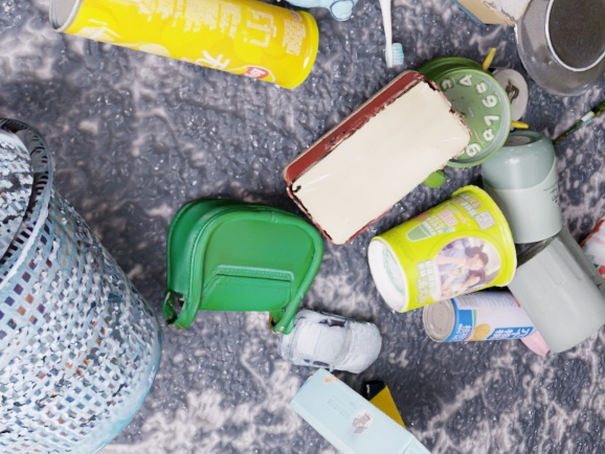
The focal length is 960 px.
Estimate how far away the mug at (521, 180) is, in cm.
106.9
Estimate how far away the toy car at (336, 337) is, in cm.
95.6
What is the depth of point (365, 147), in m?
0.861
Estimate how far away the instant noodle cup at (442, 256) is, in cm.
98.5
